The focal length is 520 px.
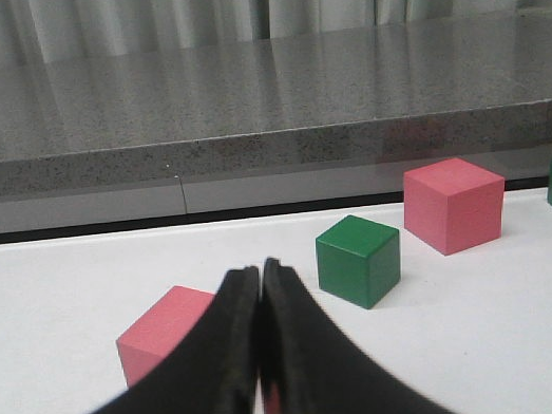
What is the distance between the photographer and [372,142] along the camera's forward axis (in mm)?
515

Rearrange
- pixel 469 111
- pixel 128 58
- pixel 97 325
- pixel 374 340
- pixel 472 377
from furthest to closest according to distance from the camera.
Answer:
pixel 128 58, pixel 469 111, pixel 97 325, pixel 374 340, pixel 472 377

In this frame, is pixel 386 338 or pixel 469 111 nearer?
pixel 386 338

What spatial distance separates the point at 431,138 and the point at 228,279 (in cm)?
44.7

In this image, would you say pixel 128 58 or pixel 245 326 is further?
pixel 128 58

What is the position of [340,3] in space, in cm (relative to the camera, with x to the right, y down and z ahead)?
(12.8, -40.6, 103.1)

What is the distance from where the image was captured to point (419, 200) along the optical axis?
0.467 meters

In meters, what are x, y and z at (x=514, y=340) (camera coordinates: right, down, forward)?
(0.160, 0.089, 0.363)

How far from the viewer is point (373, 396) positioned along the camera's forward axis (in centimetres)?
6.5

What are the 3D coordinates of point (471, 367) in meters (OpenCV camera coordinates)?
(0.126, 0.103, 0.348)

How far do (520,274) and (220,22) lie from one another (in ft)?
2.733

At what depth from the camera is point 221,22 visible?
3.491ft

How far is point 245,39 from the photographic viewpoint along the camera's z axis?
105.7cm

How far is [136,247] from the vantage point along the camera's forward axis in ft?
1.718

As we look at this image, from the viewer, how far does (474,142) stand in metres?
0.518

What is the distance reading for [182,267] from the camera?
0.483 m

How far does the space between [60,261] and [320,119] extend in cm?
29.6

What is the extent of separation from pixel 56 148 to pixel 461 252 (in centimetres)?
40.7

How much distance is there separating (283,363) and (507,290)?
1.236ft

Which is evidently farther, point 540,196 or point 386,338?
point 540,196

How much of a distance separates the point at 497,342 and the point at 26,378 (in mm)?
329

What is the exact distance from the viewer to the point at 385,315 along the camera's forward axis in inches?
15.70

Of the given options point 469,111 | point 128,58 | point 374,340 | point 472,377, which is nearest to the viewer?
point 472,377
